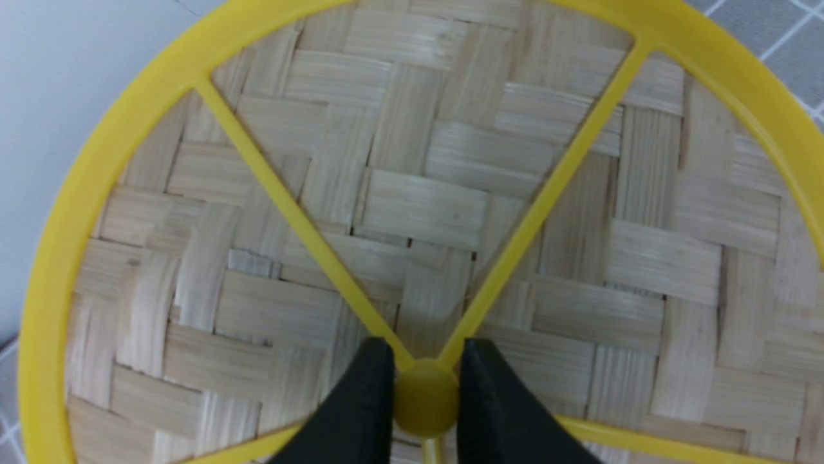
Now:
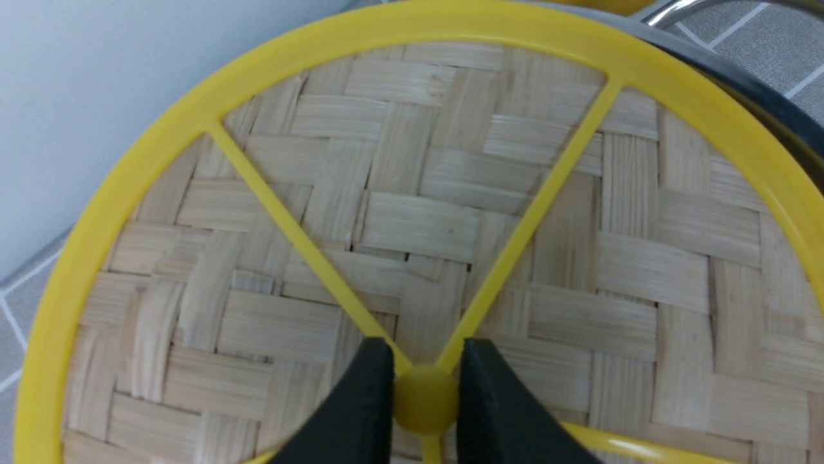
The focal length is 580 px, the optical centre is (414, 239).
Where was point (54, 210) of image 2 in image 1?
hidden
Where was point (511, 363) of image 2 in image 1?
on the gripper
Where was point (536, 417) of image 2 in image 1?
on the gripper
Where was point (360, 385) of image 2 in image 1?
on the gripper
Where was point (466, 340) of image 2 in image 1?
on the gripper
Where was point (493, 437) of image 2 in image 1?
on the gripper
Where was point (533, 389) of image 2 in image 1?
on the gripper
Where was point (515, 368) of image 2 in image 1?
on the gripper
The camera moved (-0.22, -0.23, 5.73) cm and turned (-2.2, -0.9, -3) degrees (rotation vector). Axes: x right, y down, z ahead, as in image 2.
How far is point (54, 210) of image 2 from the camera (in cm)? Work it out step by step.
In image 1: hidden, so can't triangulate
Depth by eye ≈ 27.1 cm
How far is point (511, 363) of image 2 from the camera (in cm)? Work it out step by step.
In image 1: it moves with the camera, so can't triangulate
Depth by eye ≈ 11.9 cm
